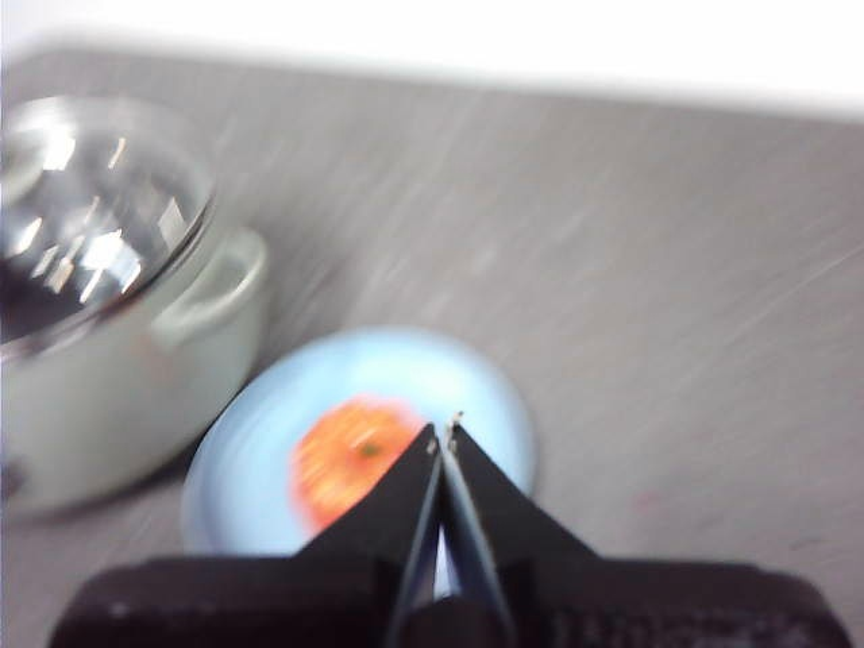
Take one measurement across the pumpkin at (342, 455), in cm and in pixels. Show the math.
Real size ≈ 8.1 cm
Endpoints: (294, 510), (392, 400)
Size in pixels = √((392 − 294)² + (510 − 400)²) = 147 px
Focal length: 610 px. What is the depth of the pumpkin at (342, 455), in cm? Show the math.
Depth = focal length × real size / size in pixels = 610 × 8.1 / 147 = 33.6 cm
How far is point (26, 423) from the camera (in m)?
0.30
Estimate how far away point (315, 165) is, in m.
0.65
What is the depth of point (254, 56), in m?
0.84
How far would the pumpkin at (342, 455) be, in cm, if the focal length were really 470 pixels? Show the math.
Depth = focal length × real size / size in pixels = 470 × 8.1 / 147 = 25.9 cm
